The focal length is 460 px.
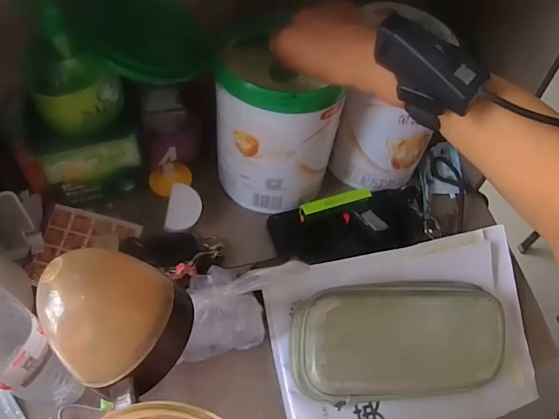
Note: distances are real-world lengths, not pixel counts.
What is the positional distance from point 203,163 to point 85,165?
0.440 ft

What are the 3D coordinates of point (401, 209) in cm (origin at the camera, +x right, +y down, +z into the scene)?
(14.1, -0.1, 51.2)

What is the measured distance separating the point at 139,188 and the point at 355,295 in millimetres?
266

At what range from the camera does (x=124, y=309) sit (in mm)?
219

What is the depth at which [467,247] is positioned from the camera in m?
0.465

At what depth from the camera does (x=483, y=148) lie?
0.275m

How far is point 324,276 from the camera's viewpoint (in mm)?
436

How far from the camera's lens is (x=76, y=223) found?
0.473 meters

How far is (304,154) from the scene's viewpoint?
0.440 m

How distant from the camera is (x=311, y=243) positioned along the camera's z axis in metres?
0.477

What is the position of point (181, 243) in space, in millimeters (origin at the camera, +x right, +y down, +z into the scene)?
(-104, 35, 474)

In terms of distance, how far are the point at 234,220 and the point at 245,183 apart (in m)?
0.051

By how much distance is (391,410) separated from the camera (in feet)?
1.347

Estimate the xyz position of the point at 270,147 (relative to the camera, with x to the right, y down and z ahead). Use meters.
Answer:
(-0.007, -0.058, 0.423)

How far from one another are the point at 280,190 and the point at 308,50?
16.6cm

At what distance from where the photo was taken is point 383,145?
1.558 feet
